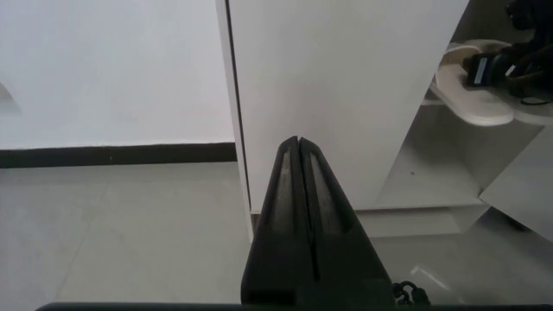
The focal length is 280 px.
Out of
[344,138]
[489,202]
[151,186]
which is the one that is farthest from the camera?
[151,186]

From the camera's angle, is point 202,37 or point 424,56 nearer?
point 424,56

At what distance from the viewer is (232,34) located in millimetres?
278

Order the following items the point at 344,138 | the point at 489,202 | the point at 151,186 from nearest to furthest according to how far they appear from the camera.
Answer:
the point at 344,138 < the point at 489,202 < the point at 151,186

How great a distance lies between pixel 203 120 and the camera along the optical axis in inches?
26.14

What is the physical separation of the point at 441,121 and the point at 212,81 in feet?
1.741

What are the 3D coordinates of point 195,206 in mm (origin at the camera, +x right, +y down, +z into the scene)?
(-186, 113, 670)

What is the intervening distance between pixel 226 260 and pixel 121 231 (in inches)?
9.93

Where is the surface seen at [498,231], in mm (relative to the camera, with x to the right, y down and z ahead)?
(524, 168, 641)

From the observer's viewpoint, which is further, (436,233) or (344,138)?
(436,233)

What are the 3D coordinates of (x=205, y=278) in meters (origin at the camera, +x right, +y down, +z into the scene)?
(-0.139, 0.243, 0.572)

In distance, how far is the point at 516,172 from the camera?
467 mm

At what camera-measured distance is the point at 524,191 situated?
0.467 meters

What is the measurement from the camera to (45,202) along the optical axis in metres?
0.675

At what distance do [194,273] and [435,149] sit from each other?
1.892 ft

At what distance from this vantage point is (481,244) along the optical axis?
623 millimetres

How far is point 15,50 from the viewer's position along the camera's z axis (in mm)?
537

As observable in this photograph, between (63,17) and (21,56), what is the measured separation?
0.135 meters

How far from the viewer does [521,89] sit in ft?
1.062

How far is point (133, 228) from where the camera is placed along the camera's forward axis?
0.637 meters

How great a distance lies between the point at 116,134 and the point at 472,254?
2.856 feet

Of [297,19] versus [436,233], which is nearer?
[297,19]

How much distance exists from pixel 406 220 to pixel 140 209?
62.6 cm
